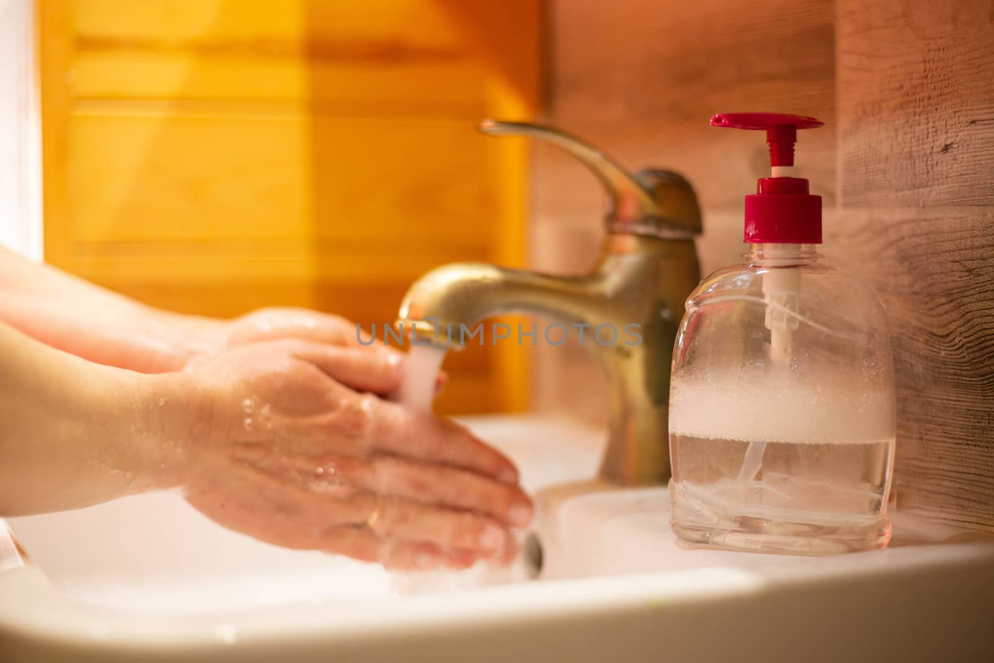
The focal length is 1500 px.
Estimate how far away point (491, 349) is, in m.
1.009
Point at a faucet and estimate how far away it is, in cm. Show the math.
Pixel: (594, 299)
Opposite edges: (511, 123), (669, 475)
Span in pixels = √((669 − 511)² + (475 − 123)²) = 386 px
Physical span ≈ 18.2 cm
Distance = focal length × physical span ÷ span in pixels = 1500 × 18.2 ÷ 386 = 70.7 cm
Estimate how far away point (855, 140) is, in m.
0.657
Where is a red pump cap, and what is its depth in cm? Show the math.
Pixel: (778, 193)
Opposite edges: (765, 112), (790, 243)
Span in pixels = √((790 − 765)² + (243 − 112)²) = 133 px
Physical span ≈ 5.0 cm
Distance = focal length × physical span ÷ span in pixels = 1500 × 5.0 ÷ 133 = 56.4 cm
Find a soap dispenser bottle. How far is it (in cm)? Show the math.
Pixel: (783, 384)
Opposite edges: (776, 114), (785, 552)
Span in pixels = √((785 − 776)² + (552 − 114)²) = 438 px
Physical span ≈ 16.8 cm
Distance = focal length × physical span ÷ span in pixels = 1500 × 16.8 ÷ 438 = 57.5 cm
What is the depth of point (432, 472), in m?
0.689
